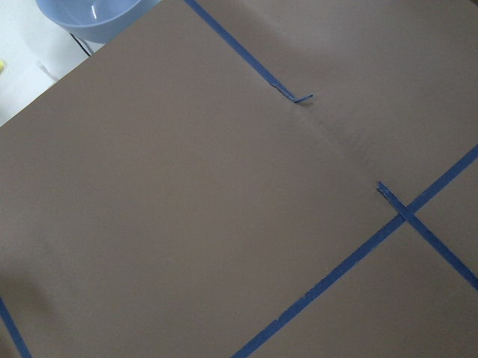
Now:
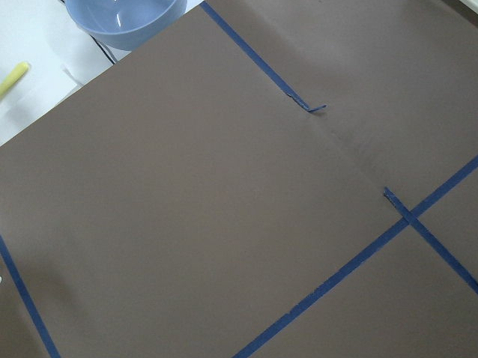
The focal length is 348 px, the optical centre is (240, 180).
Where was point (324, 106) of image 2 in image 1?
[311, 96]
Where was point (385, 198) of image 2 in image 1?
[379, 193]
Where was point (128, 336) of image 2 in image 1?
[109, 349]
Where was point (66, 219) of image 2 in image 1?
[41, 226]
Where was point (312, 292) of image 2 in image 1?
[303, 297]
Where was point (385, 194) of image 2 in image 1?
[379, 189]
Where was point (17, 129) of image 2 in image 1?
out of view
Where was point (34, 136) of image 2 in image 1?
[6, 139]
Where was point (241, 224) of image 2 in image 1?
[226, 225]
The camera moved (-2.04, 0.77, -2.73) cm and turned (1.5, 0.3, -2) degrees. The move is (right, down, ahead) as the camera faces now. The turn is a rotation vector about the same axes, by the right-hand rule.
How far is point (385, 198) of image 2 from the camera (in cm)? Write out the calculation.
Match in image 1: (379, 193)
Lens distortion: small
Without the rotation = (379, 193) rotated by (-1.5, -0.3, 2) degrees = (376, 207)
Disparity in x = 376 − 385 = -9 px, too small to triangulate
Depth by eye ≈ 38.7 cm
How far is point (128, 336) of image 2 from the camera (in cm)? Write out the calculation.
Match in image 1: (109, 349)
Lens distortion: small
Without the rotation = (109, 349) rotated by (-1.5, -0.3, 2) degrees = (99, 356)
Disparity in x = 99 − 128 = -29 px
Pixels from centre = 99 − 240 = -141 px
Depth = (focal length × move right − pixels from centre × move ahead) ÷ disparity = (348 × (-2.04) − (-141) × (-2.73)) ÷ (-29) = (-709.92 − 384.93) ÷ (-29) = -1094.85 ÷ (-29) = 37.8 cm
